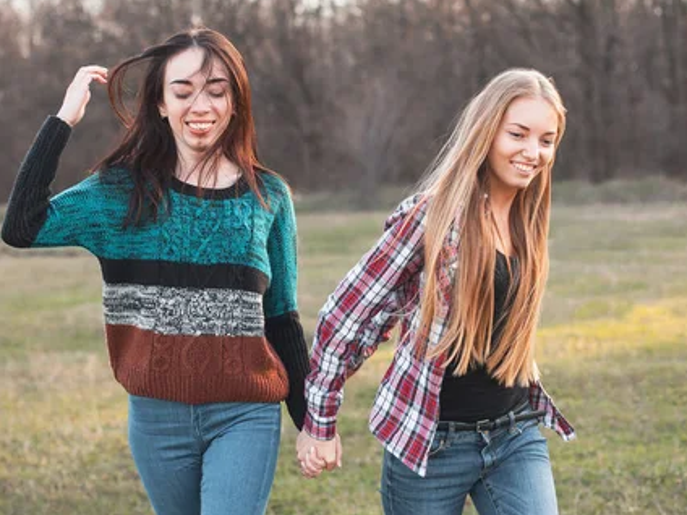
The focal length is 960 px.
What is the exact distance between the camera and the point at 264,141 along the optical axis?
4619 centimetres

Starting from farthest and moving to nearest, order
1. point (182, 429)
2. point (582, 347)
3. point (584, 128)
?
1. point (584, 128)
2. point (582, 347)
3. point (182, 429)

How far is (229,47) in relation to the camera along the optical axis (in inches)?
123

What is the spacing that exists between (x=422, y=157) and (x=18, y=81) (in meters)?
21.9

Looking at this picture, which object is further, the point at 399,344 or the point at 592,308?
the point at 592,308

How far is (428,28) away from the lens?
146 feet

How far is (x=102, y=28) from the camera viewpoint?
48936 mm

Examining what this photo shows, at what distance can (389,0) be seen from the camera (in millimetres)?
45688

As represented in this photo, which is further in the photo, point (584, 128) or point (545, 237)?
point (584, 128)

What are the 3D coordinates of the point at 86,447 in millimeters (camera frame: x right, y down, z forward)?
(-1944, 1443, 7348)

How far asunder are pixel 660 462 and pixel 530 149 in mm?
3826

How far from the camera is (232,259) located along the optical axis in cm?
294

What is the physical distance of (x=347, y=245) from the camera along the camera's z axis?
2414 centimetres

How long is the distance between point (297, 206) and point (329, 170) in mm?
5652

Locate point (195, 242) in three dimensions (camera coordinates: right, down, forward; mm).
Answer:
(-450, -47, 2934)

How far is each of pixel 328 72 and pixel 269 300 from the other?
1772 inches

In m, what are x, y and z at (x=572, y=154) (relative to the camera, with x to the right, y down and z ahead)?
(9.90, -4.44, 41.06)

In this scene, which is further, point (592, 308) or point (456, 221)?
point (592, 308)

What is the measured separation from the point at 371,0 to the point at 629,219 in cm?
2315

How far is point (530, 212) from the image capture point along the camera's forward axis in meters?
3.12

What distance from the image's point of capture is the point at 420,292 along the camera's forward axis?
9.75ft

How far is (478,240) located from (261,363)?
757mm

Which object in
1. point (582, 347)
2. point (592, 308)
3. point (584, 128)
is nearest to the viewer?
point (582, 347)
